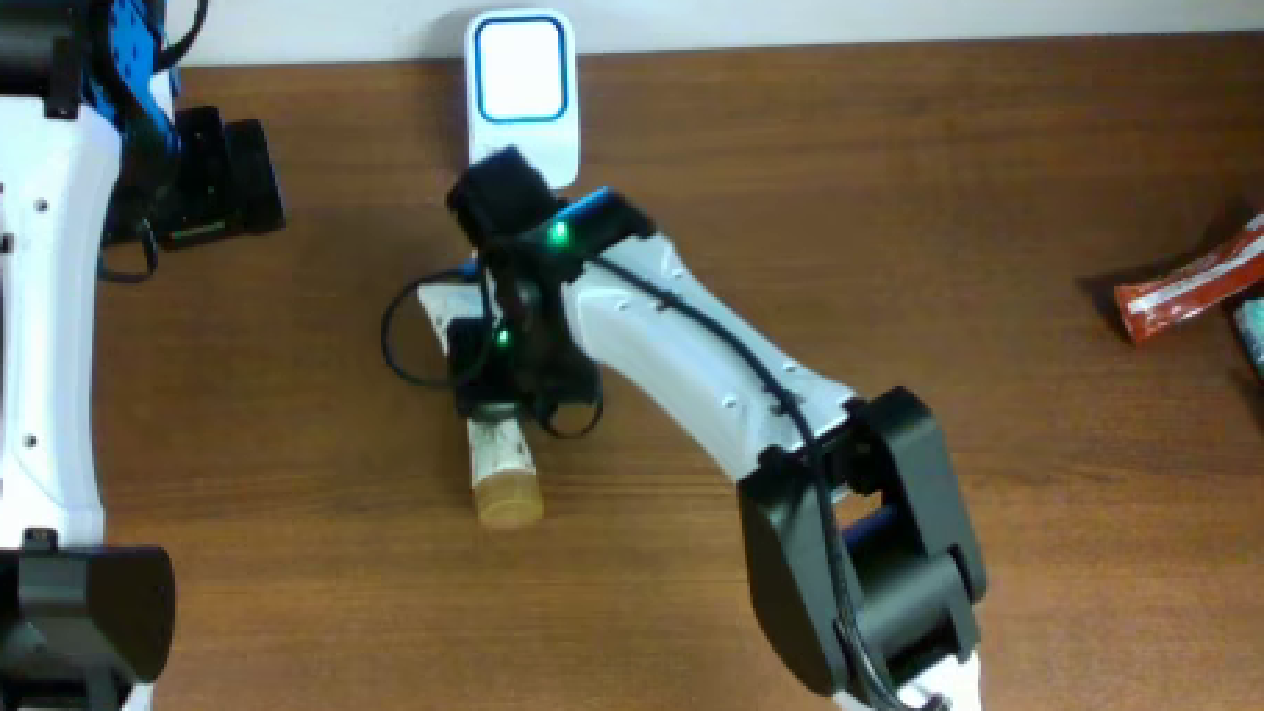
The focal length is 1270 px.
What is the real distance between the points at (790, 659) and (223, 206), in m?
0.38
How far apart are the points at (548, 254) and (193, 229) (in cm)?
19.1
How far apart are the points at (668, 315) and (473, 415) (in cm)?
24.9
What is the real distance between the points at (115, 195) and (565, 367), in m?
0.31
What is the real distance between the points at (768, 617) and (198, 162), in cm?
38.1
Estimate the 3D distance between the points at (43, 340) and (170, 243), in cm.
20.2
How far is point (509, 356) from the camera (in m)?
0.82
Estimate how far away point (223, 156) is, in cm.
68.3
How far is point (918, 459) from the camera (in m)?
0.55
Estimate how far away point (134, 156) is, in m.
0.60
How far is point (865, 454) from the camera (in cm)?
58.4
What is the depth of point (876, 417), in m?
0.55
